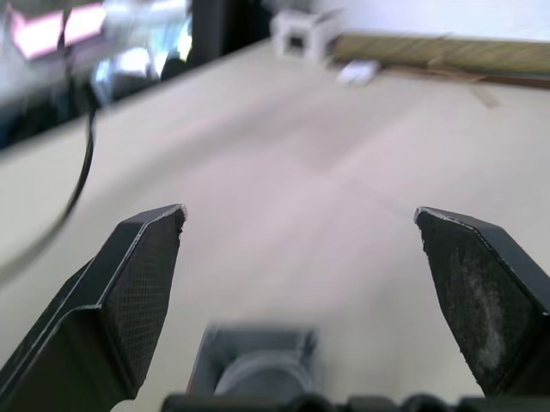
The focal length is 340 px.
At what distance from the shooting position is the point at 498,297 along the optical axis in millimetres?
66

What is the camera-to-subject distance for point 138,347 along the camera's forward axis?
7.0 centimetres

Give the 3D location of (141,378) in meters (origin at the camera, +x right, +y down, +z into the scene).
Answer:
(-0.029, 0.037, 0.072)

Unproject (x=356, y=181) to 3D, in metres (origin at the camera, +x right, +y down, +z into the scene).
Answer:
(0.086, -0.024, 0.356)

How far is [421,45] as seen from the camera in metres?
0.528

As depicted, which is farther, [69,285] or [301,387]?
[301,387]

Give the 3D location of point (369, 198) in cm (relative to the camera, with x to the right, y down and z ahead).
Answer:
(9.3, -0.5, 33.0)

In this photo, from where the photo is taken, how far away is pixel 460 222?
81 mm

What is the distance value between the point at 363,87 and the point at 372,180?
0.805ft

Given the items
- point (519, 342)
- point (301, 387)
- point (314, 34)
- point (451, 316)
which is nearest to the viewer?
point (519, 342)

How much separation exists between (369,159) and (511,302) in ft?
1.084

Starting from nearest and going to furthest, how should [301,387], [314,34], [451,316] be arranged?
[451,316], [301,387], [314,34]

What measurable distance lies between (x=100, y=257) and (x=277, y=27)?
75.0 cm

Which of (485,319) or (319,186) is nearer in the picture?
(485,319)

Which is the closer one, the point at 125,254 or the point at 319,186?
the point at 125,254

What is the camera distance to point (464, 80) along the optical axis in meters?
0.476

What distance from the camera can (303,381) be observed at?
0.165 meters

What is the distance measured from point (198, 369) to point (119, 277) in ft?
0.442

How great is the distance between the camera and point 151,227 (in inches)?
3.07

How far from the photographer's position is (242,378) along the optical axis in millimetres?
172

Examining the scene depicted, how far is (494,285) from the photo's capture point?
68 mm
